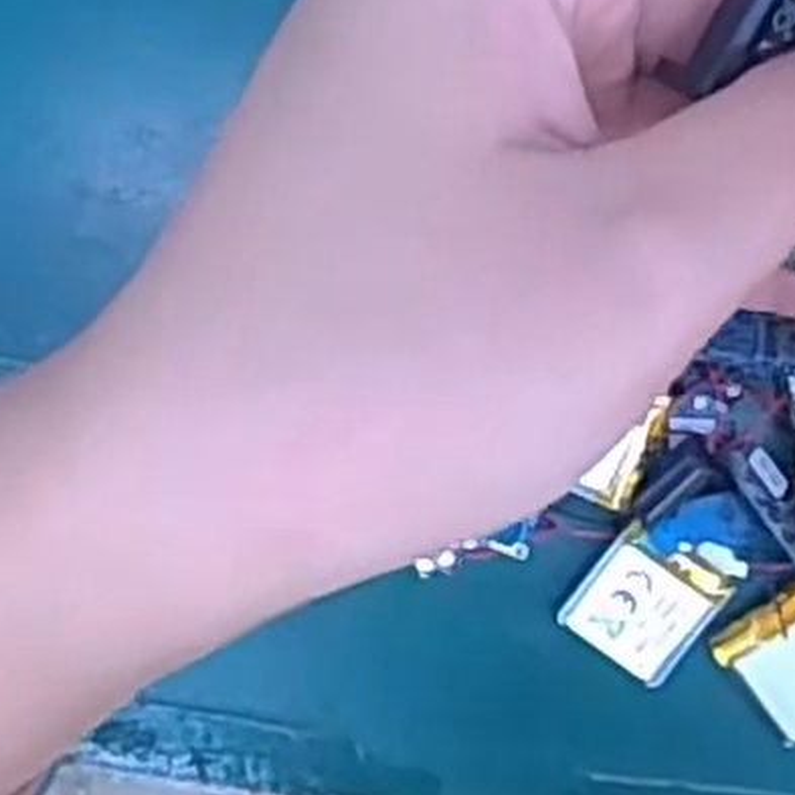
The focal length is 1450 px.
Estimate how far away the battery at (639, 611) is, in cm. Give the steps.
Opposite edges: (714, 543), (616, 667)
Actual size ≈ 2.7 cm
Size in pixels = √((714 - 616)² + (667 - 543)²) = 158 px
Depth = focal length × actual size / size in pixels = 1450 × 2.7 / 158 = 24.8 cm
